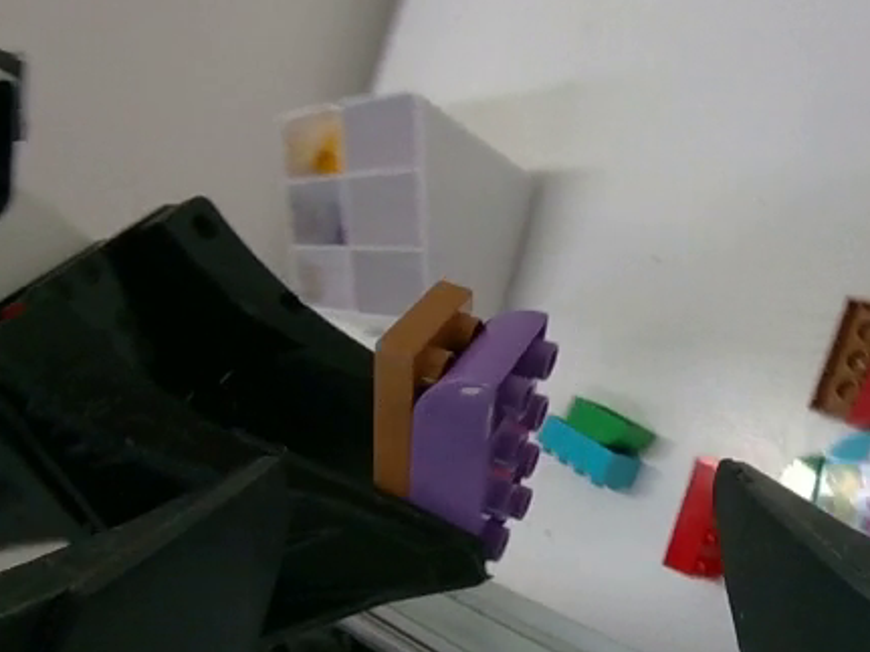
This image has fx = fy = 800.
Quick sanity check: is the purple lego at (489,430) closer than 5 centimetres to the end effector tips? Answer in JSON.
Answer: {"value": true}
